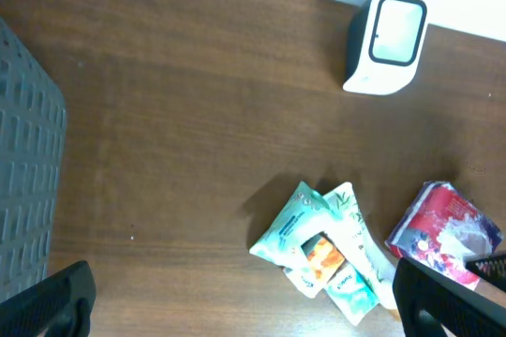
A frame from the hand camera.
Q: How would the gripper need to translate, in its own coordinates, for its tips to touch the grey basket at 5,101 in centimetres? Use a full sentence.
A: The displacement from the fingertips to the grey basket at 5,101 in the end-effector frame is 17.7 cm left, 2.0 cm up and 14.8 cm forward.
